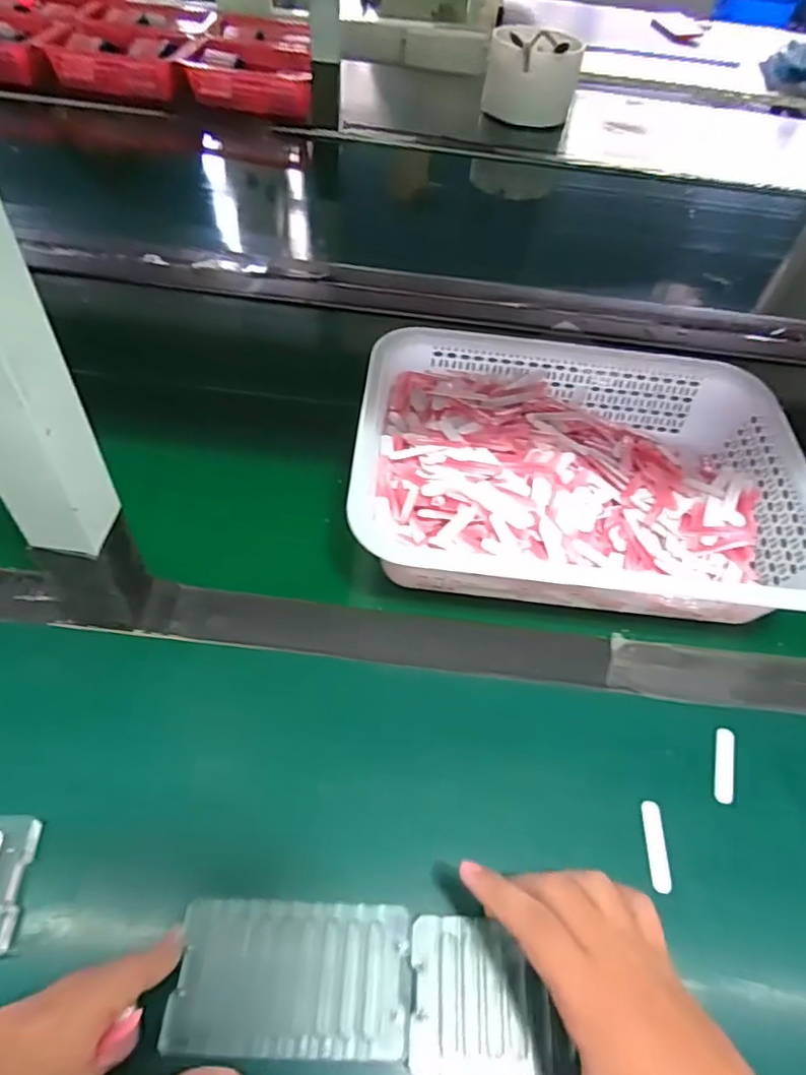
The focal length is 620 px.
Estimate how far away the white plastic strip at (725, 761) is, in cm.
42.4
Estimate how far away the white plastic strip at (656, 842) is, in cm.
38.9
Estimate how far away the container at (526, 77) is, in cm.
110.2
